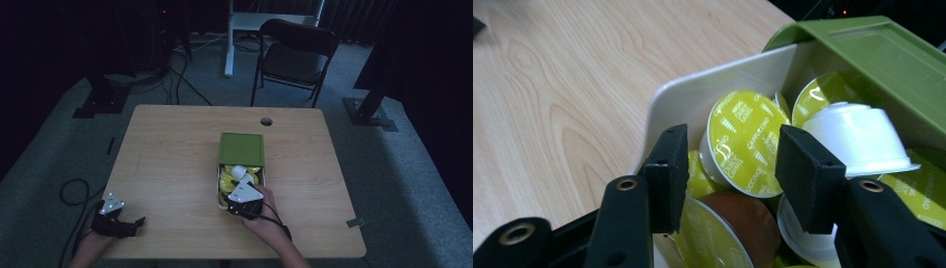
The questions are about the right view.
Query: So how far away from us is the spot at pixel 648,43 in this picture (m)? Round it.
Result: 0.30 metres.
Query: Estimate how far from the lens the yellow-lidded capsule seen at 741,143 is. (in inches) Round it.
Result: 4 inches.
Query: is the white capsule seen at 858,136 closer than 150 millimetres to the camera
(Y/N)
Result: Y.
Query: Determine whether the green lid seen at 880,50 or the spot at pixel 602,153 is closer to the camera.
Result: The green lid seen at 880,50.
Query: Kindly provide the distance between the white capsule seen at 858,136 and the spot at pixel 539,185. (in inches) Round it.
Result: 8 inches.
